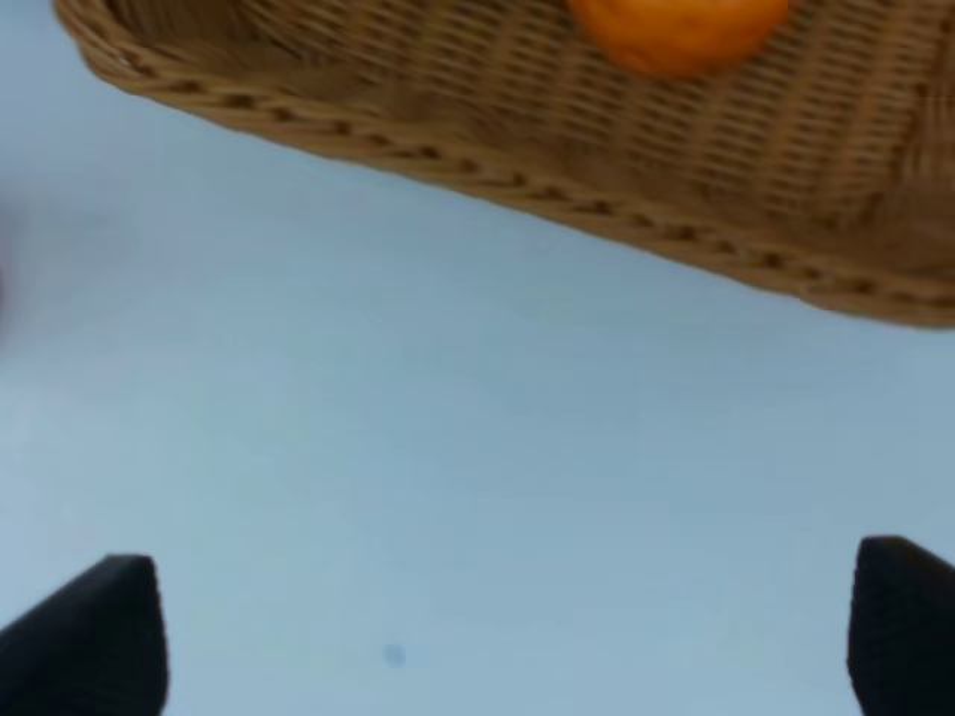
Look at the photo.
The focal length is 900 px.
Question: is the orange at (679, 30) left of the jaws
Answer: No.

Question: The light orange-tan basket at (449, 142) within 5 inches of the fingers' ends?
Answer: No.

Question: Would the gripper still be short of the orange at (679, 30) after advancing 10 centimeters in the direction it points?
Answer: Yes.

